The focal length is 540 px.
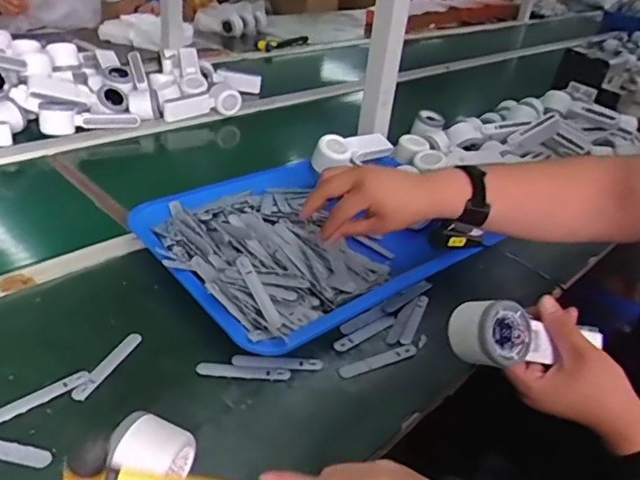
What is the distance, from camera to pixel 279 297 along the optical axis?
2.008ft

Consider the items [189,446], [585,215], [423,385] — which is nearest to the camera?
[189,446]

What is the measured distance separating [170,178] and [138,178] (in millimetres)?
66

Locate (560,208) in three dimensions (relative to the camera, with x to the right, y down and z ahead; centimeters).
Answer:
(36.5, -4.7, 82.4)

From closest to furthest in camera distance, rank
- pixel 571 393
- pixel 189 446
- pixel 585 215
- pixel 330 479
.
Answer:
1. pixel 330 479
2. pixel 189 446
3. pixel 571 393
4. pixel 585 215

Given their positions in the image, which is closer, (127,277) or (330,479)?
(330,479)

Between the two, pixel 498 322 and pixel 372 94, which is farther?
pixel 372 94

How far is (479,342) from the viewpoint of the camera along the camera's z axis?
48.8 centimetres

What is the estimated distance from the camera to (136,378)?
55.2 centimetres

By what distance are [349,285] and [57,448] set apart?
0.361 metres

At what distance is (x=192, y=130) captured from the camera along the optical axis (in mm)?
1169

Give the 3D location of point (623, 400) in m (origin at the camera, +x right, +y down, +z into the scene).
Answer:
(0.279, 0.148, 0.500)

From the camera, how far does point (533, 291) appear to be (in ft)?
2.622

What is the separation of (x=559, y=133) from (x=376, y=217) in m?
0.713

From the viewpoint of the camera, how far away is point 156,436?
446 mm

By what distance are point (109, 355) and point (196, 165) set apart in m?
0.675

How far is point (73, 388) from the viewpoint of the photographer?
52.6cm

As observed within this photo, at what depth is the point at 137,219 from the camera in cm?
72.1

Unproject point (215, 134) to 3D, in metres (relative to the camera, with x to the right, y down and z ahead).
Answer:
(-0.230, -0.232, 1.197)

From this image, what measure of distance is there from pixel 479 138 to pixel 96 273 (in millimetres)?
775

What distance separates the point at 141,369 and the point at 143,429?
12.9 centimetres

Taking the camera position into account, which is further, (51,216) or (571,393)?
(51,216)

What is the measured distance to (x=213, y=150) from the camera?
1199 mm
